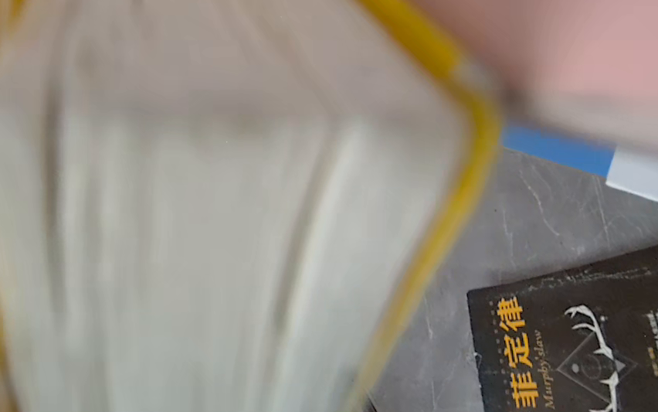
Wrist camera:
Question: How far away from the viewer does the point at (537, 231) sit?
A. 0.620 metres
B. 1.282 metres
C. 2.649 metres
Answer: A

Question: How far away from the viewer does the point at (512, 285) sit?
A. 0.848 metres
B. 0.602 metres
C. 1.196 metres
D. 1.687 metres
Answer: B

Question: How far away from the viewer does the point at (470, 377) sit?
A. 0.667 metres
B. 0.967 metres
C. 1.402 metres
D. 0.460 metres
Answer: A

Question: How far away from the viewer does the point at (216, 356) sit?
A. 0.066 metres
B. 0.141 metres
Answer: A

